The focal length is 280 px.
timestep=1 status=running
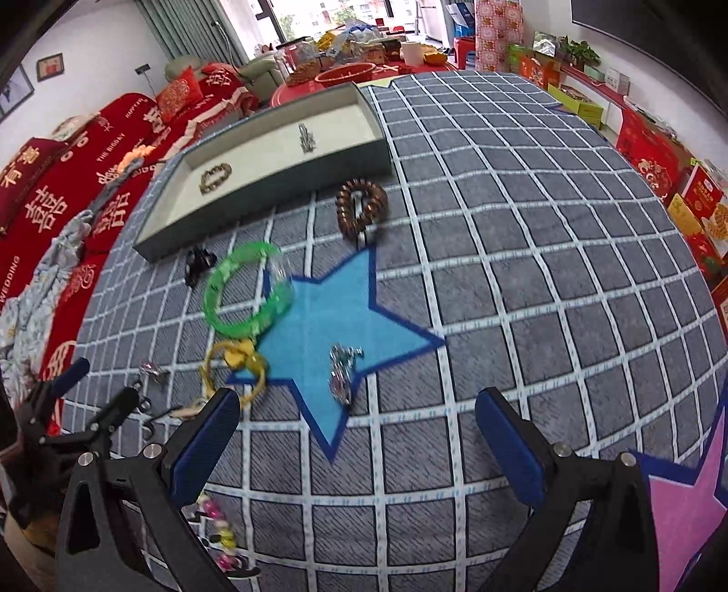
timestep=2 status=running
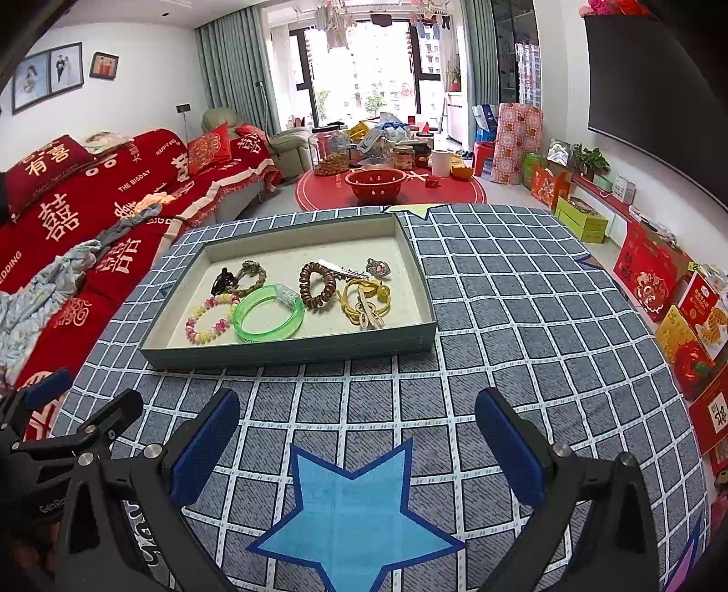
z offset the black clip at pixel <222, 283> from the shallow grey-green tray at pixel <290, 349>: 98 mm
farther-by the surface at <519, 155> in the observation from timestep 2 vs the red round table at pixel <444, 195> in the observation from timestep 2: 1090 mm
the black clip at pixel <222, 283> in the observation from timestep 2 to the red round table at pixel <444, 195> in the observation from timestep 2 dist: 733 mm
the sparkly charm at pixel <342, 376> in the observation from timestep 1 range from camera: 148 mm
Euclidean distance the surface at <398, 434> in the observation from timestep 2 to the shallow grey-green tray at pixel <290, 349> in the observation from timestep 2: 108 mm
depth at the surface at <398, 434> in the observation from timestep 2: 185 mm
